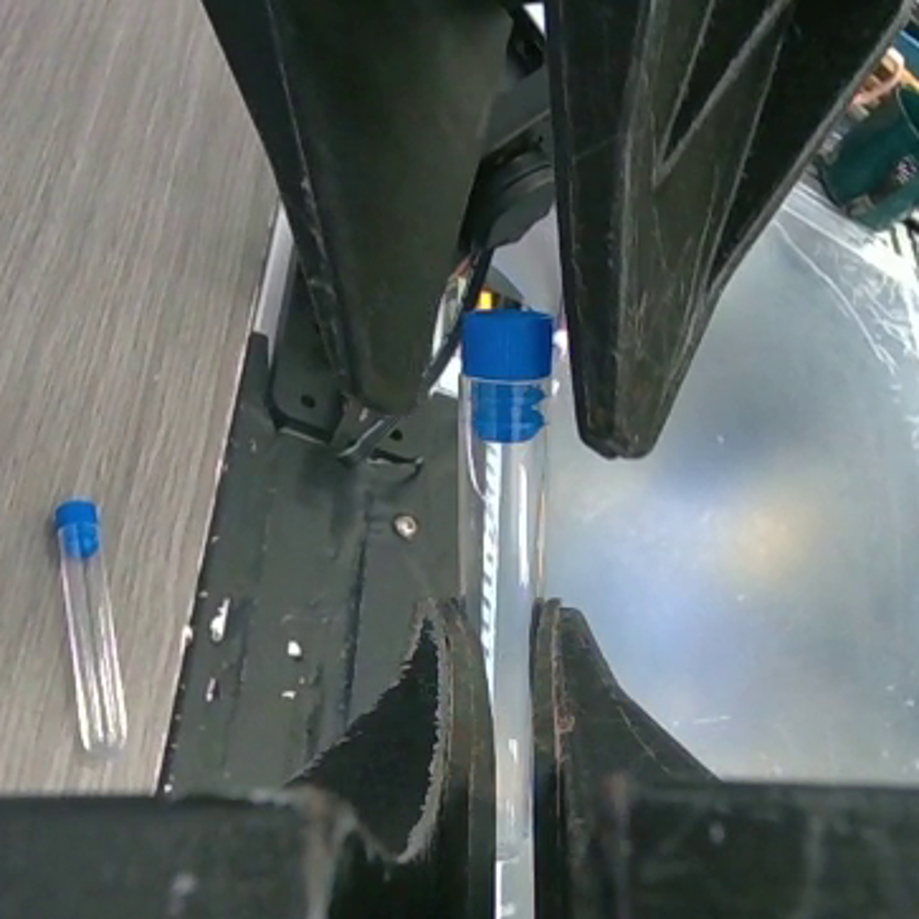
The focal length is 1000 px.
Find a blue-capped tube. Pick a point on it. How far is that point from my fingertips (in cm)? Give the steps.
Where the fingertips would meet: at (509, 623), depth ≈ 14.9 cm
Blue-capped tube: at (92, 636), depth ≈ 31.8 cm
Forward = object depth - fingertip depth = 31.8 - 14.9 = 16.9 cm
Right of the fingertips ≈ -13.8 cm
Down from the fingertips ≈ 2.5 cm
Distance = √(forward² + right² + down²) = √(16.9² + (-13.8)² + 2.5²) = 22.0 cm
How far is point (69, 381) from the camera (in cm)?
35.9
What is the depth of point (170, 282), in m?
0.405
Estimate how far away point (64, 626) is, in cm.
32.0
